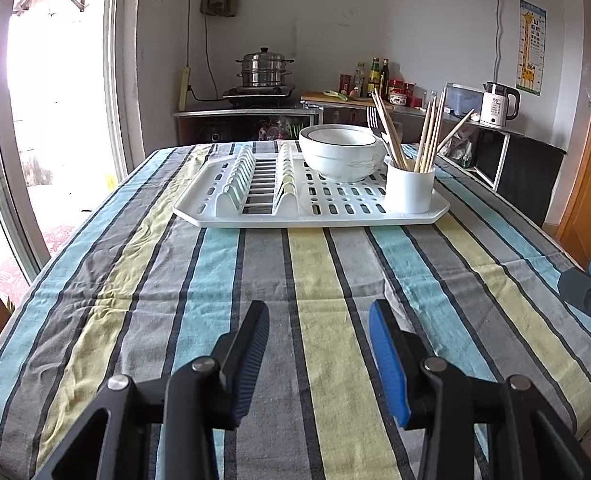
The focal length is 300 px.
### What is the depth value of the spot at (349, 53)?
1487 mm

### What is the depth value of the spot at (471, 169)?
1595 mm

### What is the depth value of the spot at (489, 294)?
262 mm

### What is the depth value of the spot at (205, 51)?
1440 mm

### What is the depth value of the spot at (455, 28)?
1268 mm

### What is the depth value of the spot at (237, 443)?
152 mm

